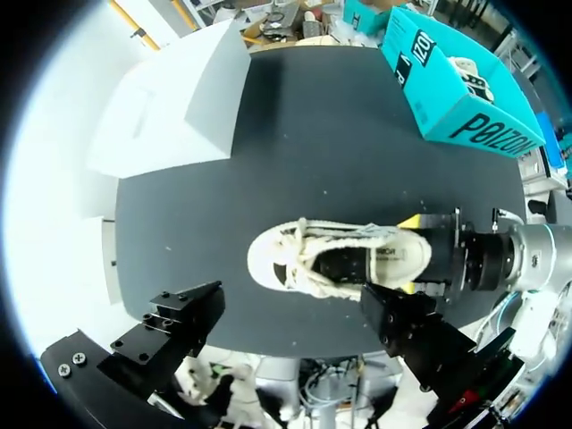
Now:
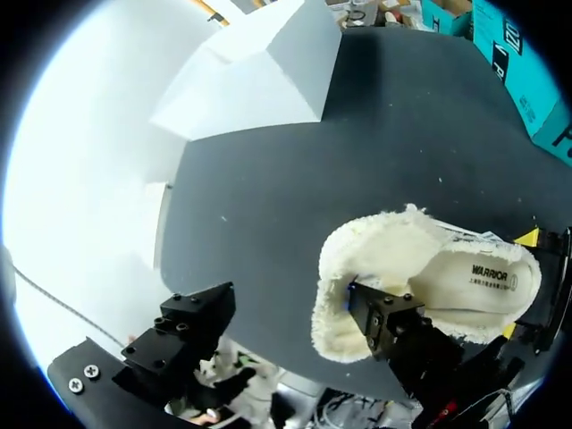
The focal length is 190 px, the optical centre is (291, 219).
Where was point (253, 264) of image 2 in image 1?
[200, 279]
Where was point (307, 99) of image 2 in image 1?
[217, 144]
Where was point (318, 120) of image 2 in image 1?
[228, 156]
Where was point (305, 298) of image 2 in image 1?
[244, 295]
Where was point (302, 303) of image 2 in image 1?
[243, 299]
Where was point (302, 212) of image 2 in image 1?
[226, 233]
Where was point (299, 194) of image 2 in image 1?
[221, 219]
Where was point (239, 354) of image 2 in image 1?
[211, 365]
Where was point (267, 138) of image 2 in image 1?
[189, 175]
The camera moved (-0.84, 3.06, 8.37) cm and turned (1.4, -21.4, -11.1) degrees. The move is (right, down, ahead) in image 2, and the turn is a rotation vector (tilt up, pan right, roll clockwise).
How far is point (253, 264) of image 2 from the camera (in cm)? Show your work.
Same point in image 1: (200, 279)
Lens distortion: too large to triangulate
Depth ≈ 26.7 cm
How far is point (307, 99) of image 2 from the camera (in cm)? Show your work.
Same point in image 1: (217, 144)
Lens distortion: too large to triangulate
Depth ≈ 20.6 cm
